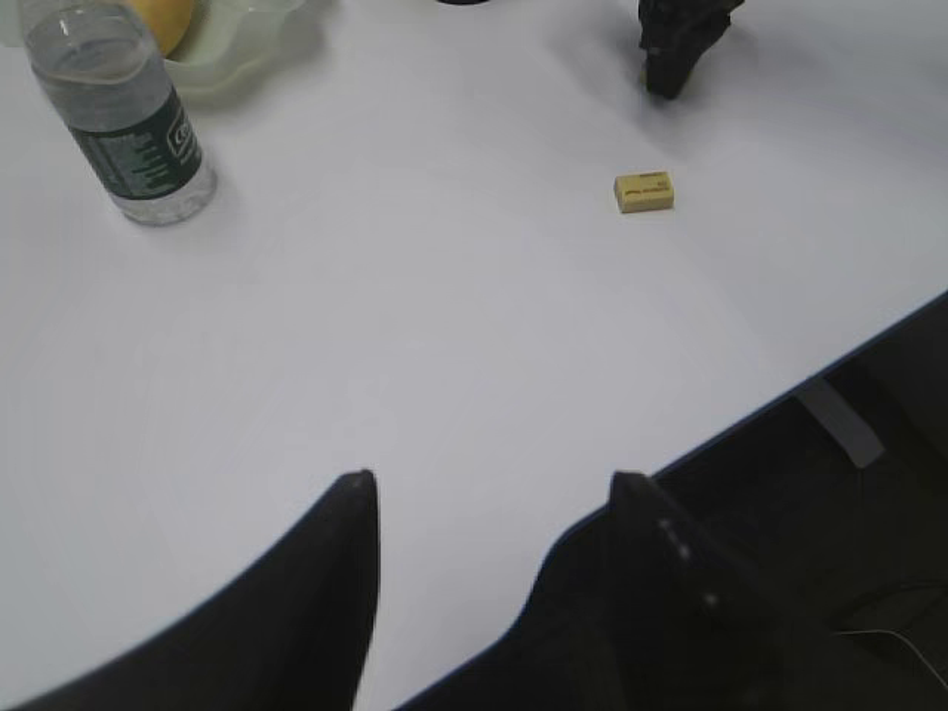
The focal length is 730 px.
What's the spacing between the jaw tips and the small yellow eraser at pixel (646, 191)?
Roughly 35.6 cm.

